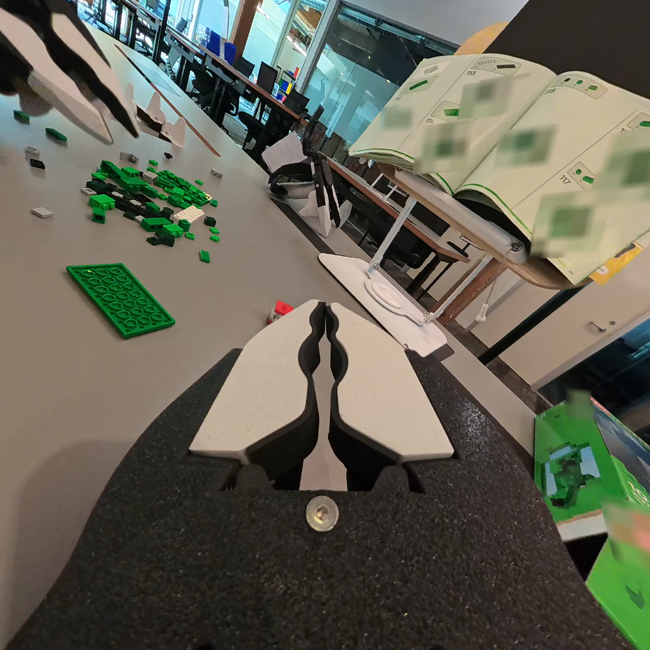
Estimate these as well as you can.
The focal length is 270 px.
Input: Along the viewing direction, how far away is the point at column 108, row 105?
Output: 25.9 cm
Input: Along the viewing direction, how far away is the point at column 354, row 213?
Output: 239.3 cm
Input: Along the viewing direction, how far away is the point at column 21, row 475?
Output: 10.2 cm
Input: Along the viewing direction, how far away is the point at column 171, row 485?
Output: 5.7 cm
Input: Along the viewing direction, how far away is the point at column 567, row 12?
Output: 32.6 cm
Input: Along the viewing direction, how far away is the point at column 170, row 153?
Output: 42.3 cm
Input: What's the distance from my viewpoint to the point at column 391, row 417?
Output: 7.1 cm
